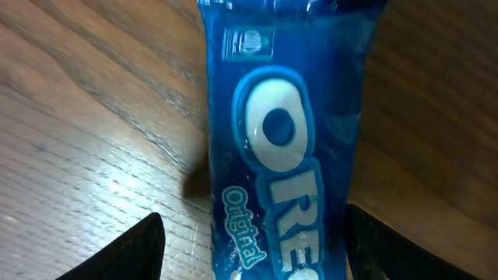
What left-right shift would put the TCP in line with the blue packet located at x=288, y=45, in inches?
Right 0.5 inches
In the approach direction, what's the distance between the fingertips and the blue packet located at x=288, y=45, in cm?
0.7 centimetres
